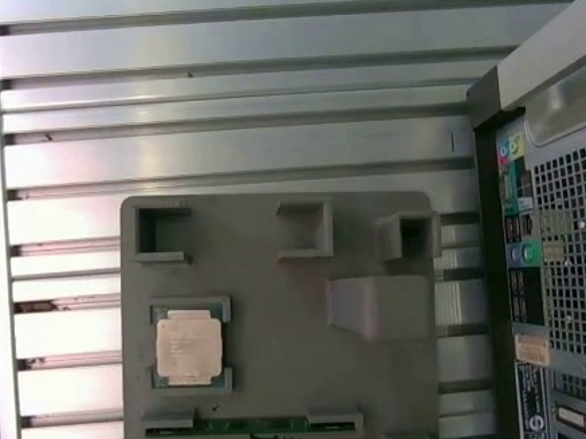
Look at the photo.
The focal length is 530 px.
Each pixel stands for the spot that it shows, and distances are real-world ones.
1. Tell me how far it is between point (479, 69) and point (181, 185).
23.3 cm
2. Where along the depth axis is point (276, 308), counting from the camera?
36.5 cm
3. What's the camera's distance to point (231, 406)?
35.4 cm
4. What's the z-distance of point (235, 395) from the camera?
35.5 cm
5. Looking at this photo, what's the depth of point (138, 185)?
37.1 cm
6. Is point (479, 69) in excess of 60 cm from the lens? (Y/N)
N
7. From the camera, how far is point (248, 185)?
37.9 cm
